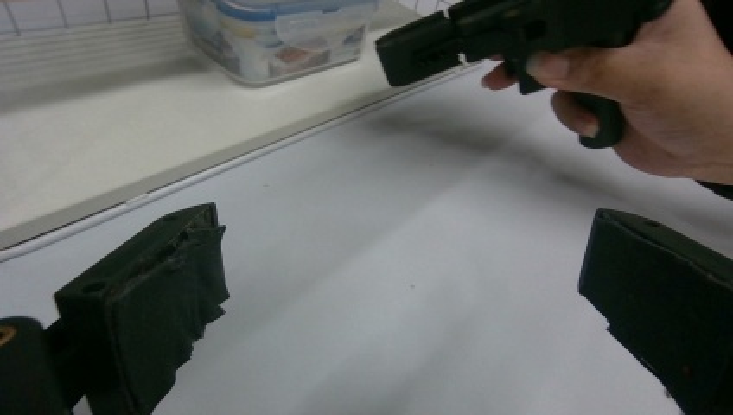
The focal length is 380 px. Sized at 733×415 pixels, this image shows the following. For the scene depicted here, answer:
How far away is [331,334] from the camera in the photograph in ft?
0.502

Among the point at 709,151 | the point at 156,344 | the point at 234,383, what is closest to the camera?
the point at 156,344

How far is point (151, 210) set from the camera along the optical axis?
0.584ft

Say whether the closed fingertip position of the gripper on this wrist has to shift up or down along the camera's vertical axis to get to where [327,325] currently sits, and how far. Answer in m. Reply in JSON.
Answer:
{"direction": "down", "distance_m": 0.042}

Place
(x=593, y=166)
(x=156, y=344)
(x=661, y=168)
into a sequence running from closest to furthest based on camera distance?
(x=156, y=344) → (x=661, y=168) → (x=593, y=166)

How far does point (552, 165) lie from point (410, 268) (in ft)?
0.529

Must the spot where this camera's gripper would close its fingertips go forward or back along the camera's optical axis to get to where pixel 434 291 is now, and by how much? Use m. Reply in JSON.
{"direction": "forward", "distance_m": 0.065}

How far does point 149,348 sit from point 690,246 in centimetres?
10.0

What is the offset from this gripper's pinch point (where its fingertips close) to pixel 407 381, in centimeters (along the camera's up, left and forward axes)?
(-6.0, -0.6, 3.2)

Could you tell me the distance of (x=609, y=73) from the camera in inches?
6.85

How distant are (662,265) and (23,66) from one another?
298mm

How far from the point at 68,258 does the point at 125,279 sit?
0.126m

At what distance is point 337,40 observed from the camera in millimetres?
260

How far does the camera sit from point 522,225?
224 millimetres

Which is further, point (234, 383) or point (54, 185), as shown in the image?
point (54, 185)

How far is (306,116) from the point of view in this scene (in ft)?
0.767

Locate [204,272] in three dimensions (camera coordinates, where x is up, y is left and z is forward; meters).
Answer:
(-0.014, 0.034, 0.079)

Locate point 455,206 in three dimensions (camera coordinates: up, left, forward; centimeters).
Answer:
(0.1, -5.3, 22.3)

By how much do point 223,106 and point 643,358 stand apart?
0.731ft

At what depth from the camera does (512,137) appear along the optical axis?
0.294 meters

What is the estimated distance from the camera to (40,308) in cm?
13.7

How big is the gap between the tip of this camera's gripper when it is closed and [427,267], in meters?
0.080

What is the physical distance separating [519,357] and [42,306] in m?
0.190

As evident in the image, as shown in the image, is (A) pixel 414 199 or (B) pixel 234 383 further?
(A) pixel 414 199

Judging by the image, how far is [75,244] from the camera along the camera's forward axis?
158 mm

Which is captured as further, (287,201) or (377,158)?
(377,158)

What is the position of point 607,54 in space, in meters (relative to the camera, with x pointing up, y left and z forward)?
(0.072, -0.112, 0.173)
